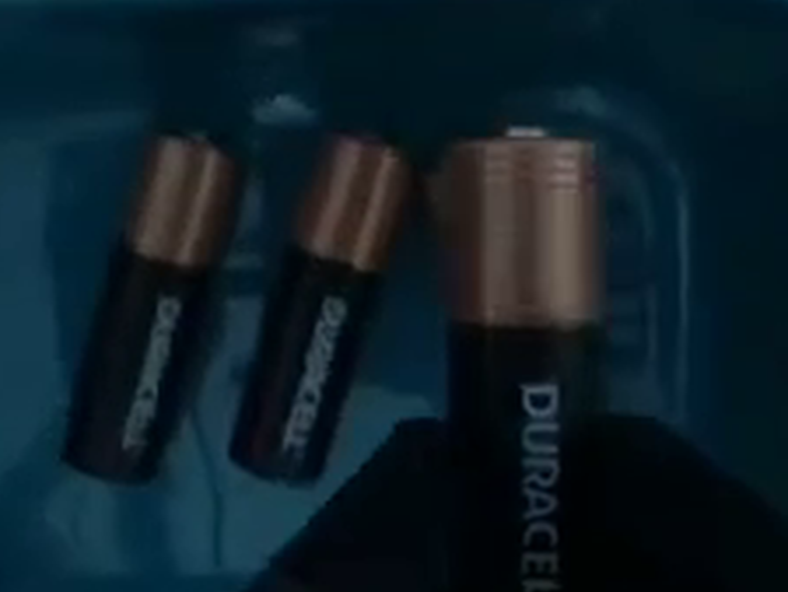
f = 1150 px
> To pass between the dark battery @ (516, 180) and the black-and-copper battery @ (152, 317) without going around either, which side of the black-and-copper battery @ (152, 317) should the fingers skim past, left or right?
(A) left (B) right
B
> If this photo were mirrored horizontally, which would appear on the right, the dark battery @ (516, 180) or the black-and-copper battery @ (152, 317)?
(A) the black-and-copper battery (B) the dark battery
A
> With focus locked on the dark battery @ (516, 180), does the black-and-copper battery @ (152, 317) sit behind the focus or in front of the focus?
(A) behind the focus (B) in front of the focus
A
